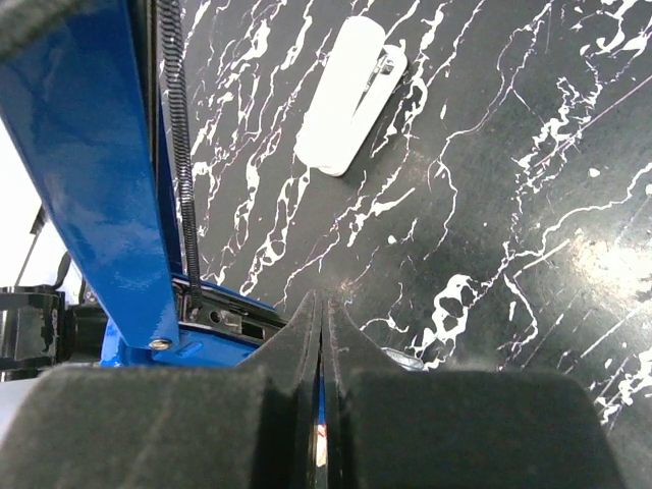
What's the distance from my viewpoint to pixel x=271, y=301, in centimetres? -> 33.8
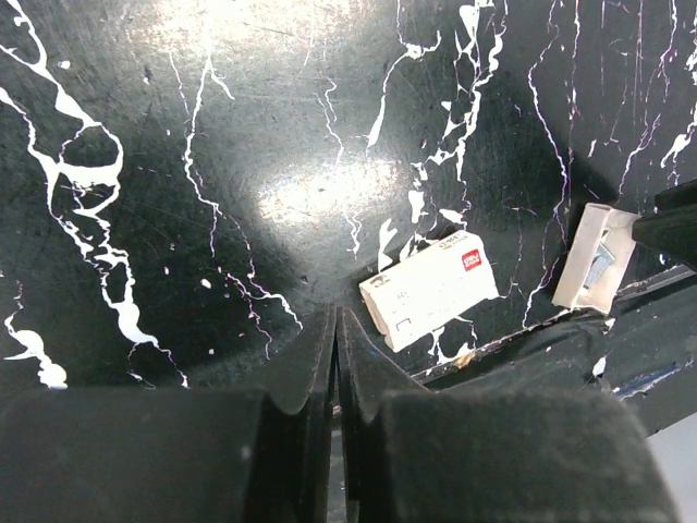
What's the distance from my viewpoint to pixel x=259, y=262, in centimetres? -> 17.0
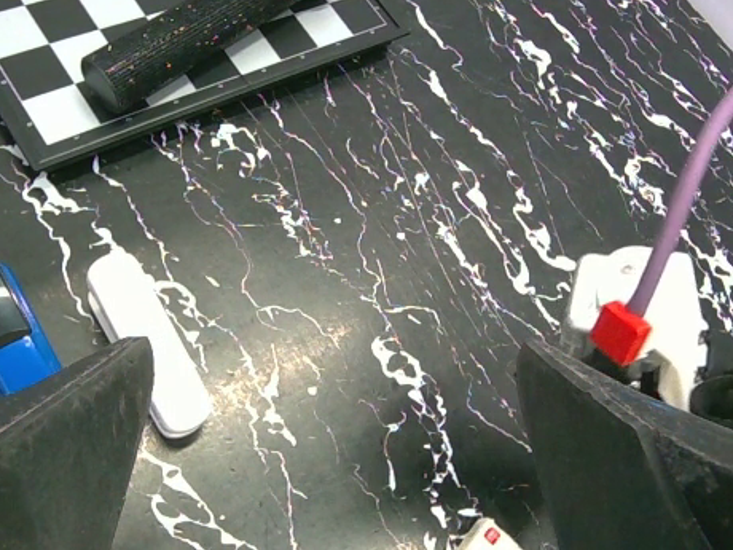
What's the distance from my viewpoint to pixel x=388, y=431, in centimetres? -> 40.2
